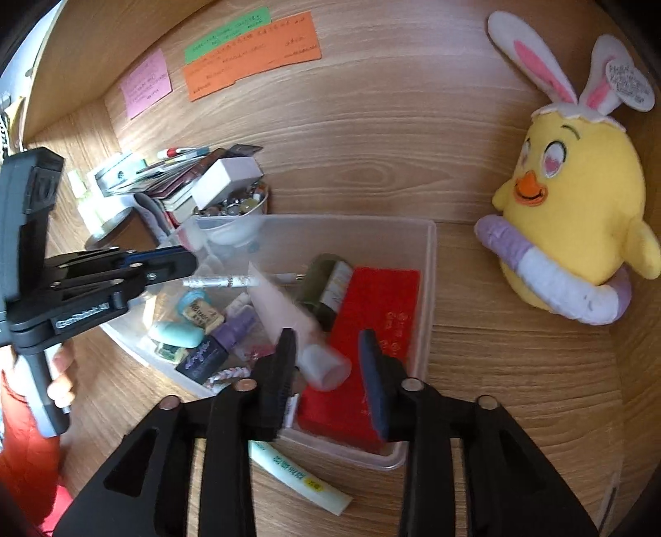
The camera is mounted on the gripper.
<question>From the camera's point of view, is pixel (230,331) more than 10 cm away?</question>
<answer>Yes</answer>
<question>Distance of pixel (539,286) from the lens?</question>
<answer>11.9 cm</answer>
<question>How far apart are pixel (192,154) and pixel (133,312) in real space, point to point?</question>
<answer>23.1 cm</answer>
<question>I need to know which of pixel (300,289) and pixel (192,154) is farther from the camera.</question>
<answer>Pixel (192,154)</answer>
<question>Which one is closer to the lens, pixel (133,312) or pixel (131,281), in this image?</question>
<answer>Pixel (131,281)</answer>
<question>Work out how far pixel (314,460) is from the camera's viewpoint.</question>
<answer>13.5 cm</answer>
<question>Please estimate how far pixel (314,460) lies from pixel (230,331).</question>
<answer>12.2 cm</answer>
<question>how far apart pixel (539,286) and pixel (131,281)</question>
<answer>24.8 cm</answer>
